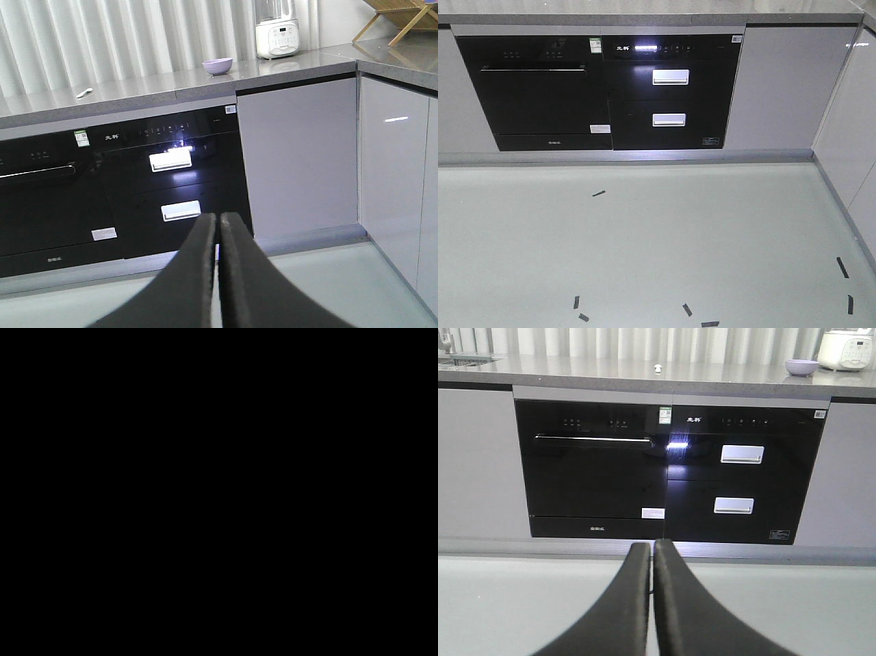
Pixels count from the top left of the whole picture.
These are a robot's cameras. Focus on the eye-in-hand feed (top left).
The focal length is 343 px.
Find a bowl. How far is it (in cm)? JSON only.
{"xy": [218, 66], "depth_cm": 143.4}
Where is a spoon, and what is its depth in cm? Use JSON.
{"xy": [84, 92], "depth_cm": 153.7}
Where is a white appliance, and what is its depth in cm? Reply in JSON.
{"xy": [277, 31], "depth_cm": 163.3}
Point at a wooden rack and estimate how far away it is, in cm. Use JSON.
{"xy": [404, 16], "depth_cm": 156.0}
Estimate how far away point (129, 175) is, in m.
1.416
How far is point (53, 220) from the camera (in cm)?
146.3
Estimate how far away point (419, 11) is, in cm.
139.4
